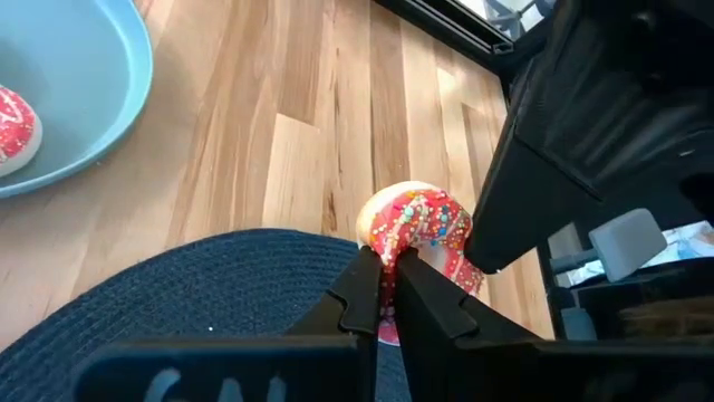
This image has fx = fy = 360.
Give me the depth of the red sprinkled donut located at 418,223. (Unit: metres) Answer in JSON. -> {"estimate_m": 0.102}
depth from camera for the spot at 351,141
(Unit: metres) Answer in JSON. -> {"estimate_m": 0.293}
What's the distance between the spot at 169,212 and the red sprinkled donut located at 418,223? (Unit: metres) Answer in JSON. -> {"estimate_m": 0.156}
Checking: how far is the spot at 362,47 from my camera right now? (Unit: metres) Answer in JSON. -> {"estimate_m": 0.342}
